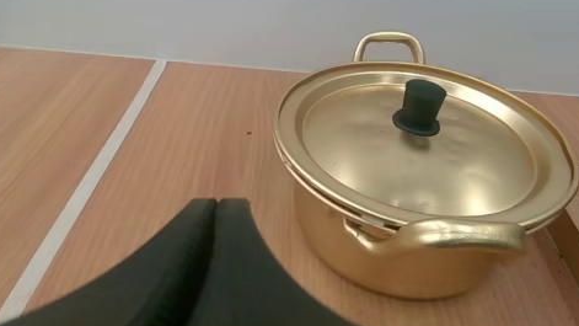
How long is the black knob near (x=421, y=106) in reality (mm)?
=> 32 mm
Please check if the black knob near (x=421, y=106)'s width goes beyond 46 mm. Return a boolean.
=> false
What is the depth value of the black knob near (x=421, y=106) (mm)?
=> 268 mm
